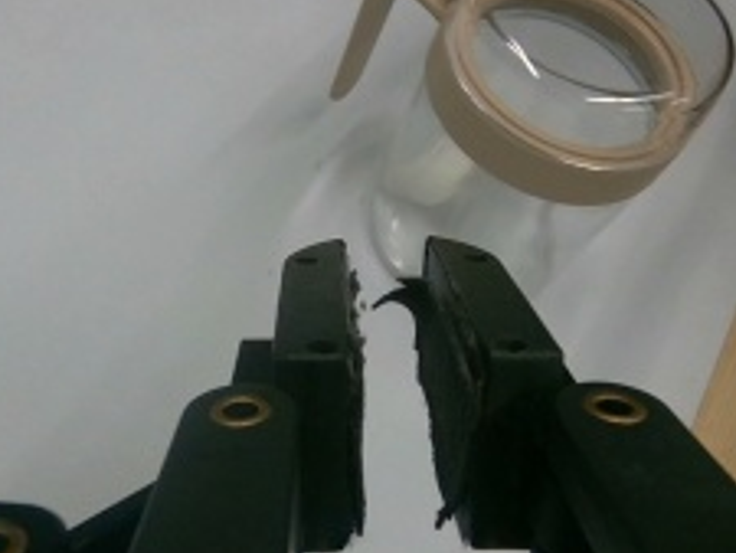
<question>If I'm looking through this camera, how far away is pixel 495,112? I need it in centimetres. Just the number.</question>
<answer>19.4</answer>
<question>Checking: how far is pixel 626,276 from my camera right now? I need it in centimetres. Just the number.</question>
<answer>29.7</answer>
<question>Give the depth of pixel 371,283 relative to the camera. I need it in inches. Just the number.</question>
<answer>10.4</answer>
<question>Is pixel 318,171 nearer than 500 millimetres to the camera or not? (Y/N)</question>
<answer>Y</answer>
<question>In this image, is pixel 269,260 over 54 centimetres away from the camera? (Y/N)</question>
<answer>N</answer>
